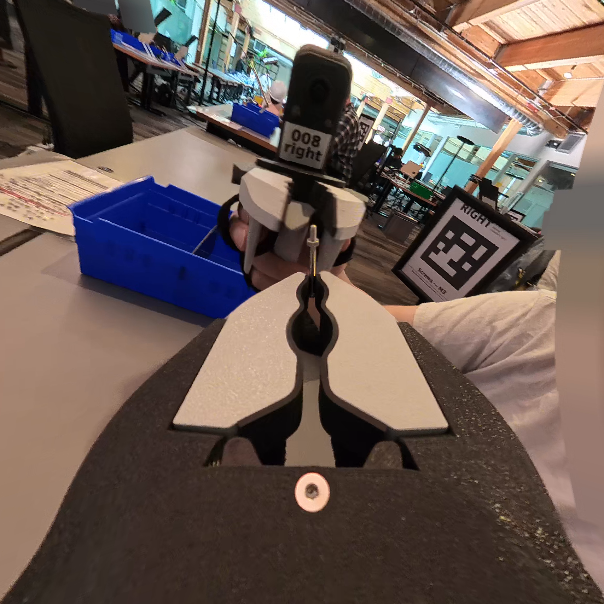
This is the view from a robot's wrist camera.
the framed marker sign at [460, 247] camera distance: 0.760 meters
the bench at [68, 339] depth (from camera): 0.336 meters
shallower of the spot at [330, 15] and the nut at [312, 243]: the nut at [312, 243]
sensor-to-blue bin at [152, 225] distance: 0.561 meters
measured distance the bench at [68, 339] to the nut at [312, 243]: 0.341 meters
farther item, the spot at [21, 249] vs the printed sheet at [38, 188]: the printed sheet at [38, 188]
